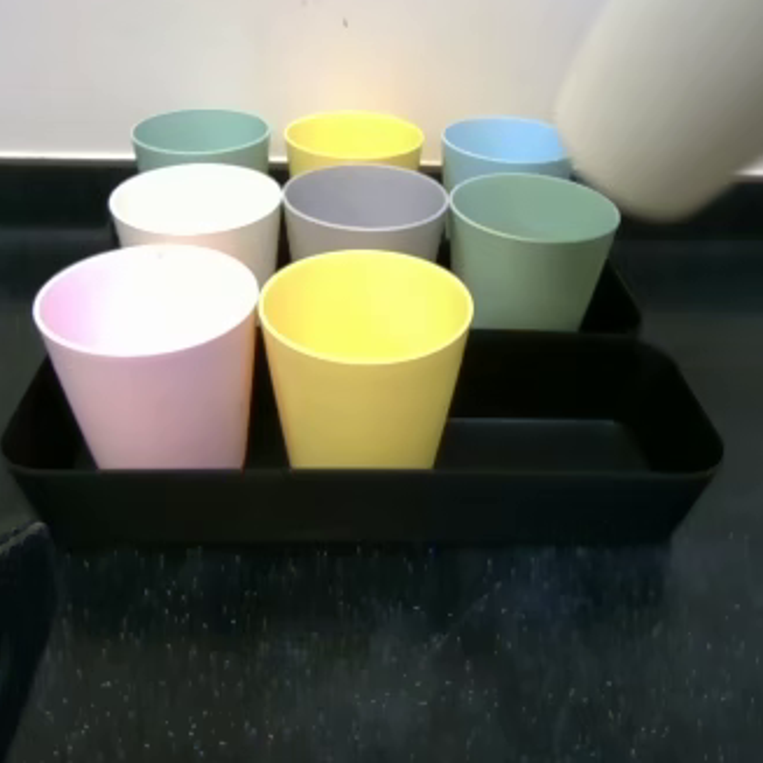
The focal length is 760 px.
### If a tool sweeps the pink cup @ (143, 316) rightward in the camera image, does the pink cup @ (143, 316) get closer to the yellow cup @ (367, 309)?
yes

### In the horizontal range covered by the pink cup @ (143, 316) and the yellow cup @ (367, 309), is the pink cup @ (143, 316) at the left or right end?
left

